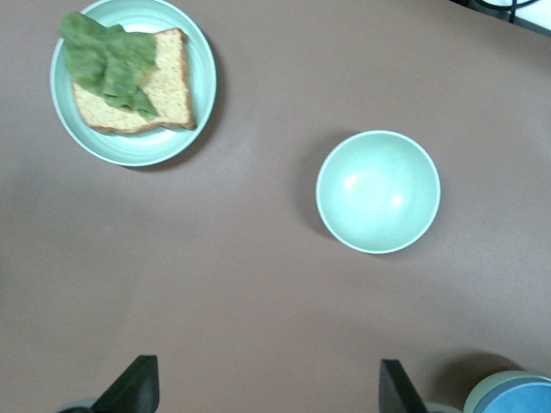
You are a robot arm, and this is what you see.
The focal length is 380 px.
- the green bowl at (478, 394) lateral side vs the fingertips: Right
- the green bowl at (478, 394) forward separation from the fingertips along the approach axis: 10.4 in
